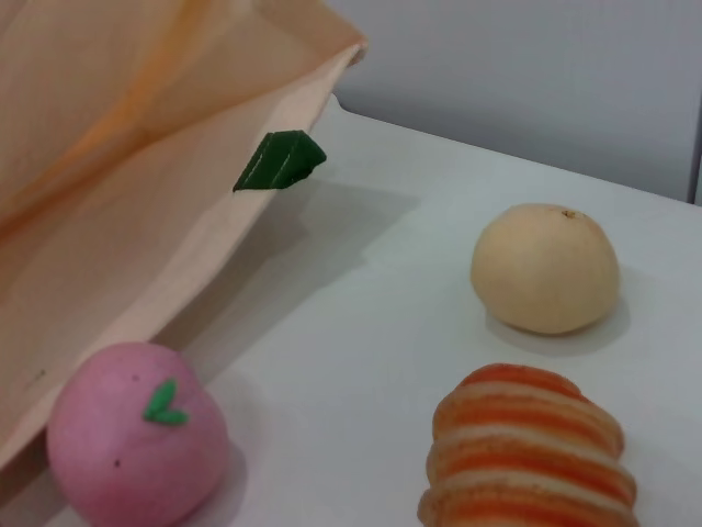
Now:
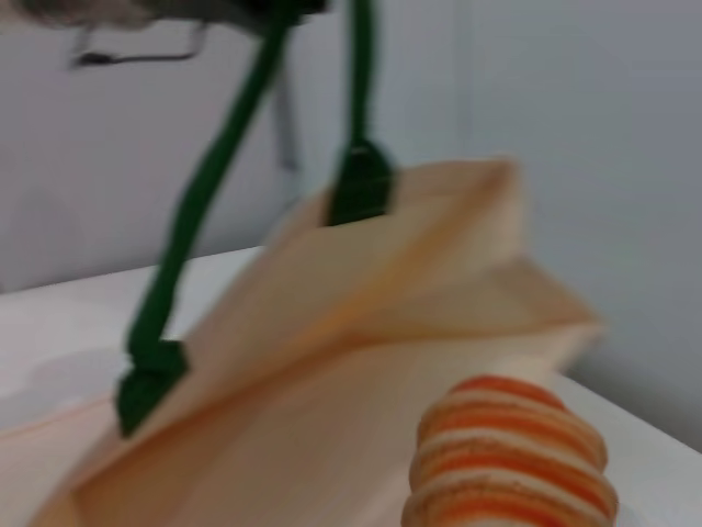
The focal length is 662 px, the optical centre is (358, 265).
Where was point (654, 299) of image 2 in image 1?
[445, 24]
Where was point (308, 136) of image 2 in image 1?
out of view
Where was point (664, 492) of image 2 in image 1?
[472, 194]
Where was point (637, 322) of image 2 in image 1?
[435, 54]
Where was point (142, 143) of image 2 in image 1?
out of view
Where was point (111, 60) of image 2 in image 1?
out of view
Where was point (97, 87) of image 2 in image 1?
out of view
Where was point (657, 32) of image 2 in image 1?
out of view
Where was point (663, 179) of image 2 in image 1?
out of view
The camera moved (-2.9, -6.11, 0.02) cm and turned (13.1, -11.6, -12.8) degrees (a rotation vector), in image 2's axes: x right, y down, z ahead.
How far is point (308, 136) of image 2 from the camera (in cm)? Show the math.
Same point in image 1: out of view, so can't triangulate
Depth ~ 93.4 cm
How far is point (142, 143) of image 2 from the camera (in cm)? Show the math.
Same point in image 1: out of view, so can't triangulate
Depth ~ 82.2 cm
